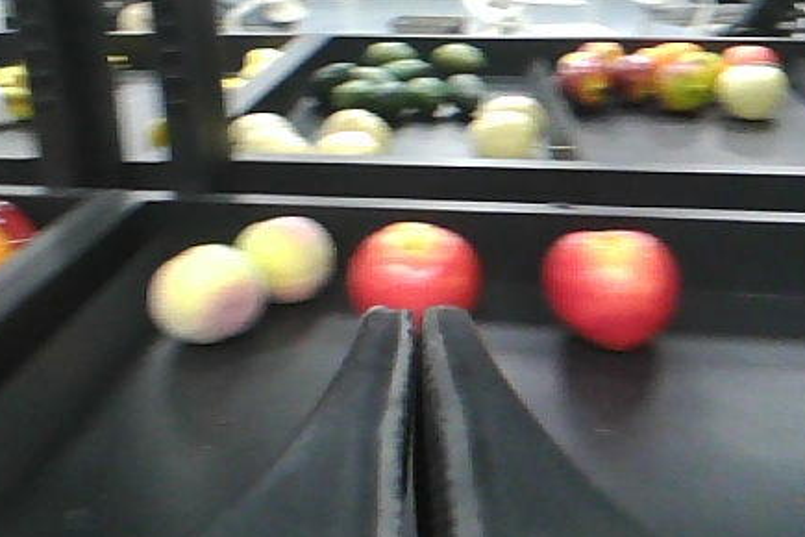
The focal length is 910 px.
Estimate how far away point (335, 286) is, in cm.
82.3
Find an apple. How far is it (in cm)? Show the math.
Position in the image: (609, 282)
Edge pixels: (544, 289), (680, 289)
Span in pixels = 680 − 544 = 136 px
Physical span ≈ 10.3 cm
Distance from the camera = focal length × physical span ÷ span in pixels = 910 × 10.3 ÷ 136 = 68.9 cm
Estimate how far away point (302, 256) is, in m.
0.777
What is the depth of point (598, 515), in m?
0.073
